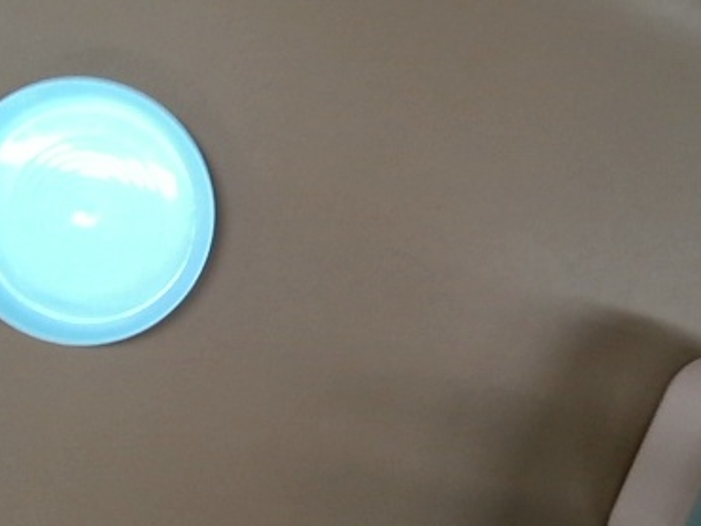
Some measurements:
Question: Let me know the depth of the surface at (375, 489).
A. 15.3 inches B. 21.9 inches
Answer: B.

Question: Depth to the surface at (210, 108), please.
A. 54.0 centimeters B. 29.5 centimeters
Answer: A.

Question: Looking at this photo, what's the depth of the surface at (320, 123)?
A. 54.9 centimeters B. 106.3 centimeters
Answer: A.

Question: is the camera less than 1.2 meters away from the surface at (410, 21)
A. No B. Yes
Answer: B.

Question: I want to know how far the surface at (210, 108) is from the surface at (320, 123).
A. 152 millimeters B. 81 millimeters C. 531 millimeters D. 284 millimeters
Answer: B.

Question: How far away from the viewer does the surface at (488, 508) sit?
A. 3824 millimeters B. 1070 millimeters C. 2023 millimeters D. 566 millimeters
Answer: D.

